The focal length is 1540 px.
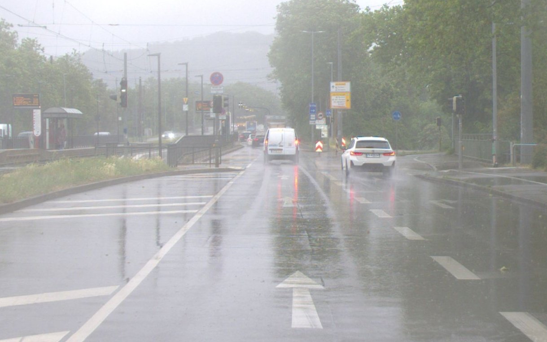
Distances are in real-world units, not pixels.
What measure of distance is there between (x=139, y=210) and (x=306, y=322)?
16.1m

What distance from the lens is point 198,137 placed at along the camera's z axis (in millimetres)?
74660

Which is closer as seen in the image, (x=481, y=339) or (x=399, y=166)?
(x=481, y=339)

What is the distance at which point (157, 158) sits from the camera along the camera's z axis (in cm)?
5168

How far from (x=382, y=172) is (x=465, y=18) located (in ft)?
31.7

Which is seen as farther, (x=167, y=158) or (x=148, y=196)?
(x=167, y=158)

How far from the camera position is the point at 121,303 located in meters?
13.7

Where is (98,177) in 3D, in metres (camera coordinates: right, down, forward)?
(-4.55, 0.17, 40.09)

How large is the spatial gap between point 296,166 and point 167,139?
17.5m

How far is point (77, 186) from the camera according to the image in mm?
34759

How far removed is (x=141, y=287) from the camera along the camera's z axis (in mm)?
15084

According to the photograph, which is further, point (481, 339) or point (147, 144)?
point (147, 144)

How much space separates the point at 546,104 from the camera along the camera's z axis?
64898mm

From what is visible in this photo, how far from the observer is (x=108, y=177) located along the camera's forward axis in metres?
40.9

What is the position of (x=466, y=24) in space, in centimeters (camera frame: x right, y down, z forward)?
(608, -459, 4809)

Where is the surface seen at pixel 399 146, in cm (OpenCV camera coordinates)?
(447, -85, 5437)

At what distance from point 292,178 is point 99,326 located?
6428 centimetres

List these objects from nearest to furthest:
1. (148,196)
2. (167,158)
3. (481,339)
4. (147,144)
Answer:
(481,339) < (148,196) < (167,158) < (147,144)

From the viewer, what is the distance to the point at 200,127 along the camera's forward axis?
3125 inches

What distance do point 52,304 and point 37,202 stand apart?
53.2ft

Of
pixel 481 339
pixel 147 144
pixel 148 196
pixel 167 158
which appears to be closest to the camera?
pixel 481 339

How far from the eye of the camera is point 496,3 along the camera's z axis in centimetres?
4531

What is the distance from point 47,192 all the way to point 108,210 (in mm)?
4454
